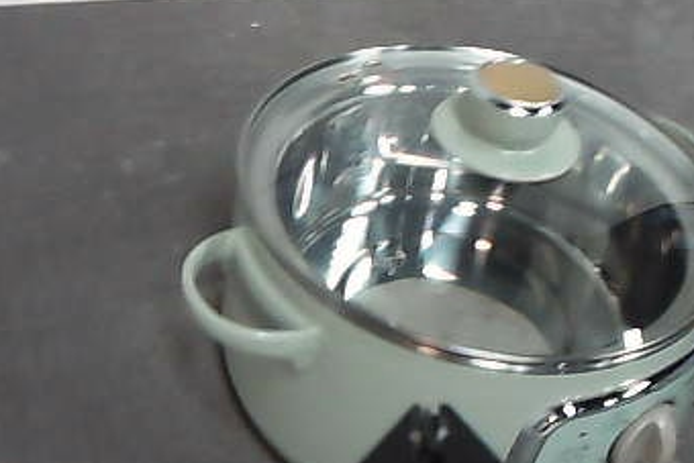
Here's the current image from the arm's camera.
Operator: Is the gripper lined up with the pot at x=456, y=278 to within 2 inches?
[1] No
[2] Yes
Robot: [1]
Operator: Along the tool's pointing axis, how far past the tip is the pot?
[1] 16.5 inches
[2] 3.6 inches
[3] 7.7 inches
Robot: [1]
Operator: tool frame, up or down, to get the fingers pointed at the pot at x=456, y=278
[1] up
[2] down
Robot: [2]
